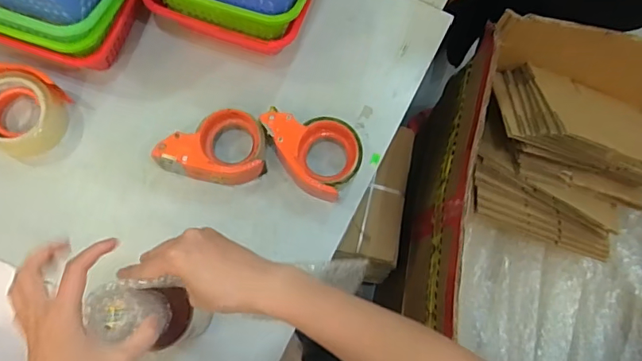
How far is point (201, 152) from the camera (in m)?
0.612
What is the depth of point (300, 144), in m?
0.621
